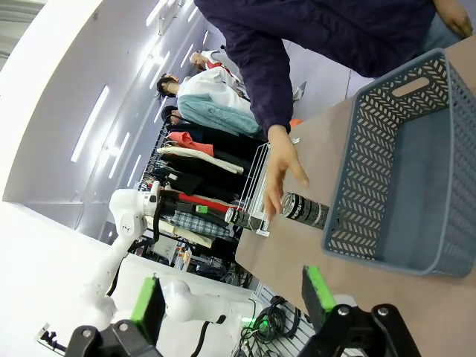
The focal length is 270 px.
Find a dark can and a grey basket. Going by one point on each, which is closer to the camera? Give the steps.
Dark can: at (300, 208), depth ≈ 55.9 cm
Grey basket: at (402, 213), depth ≈ 41.3 cm
Depths: 41.3 < 55.9
Closer: grey basket
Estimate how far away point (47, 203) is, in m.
2.723
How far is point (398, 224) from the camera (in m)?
0.415
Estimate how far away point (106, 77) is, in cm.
317.8
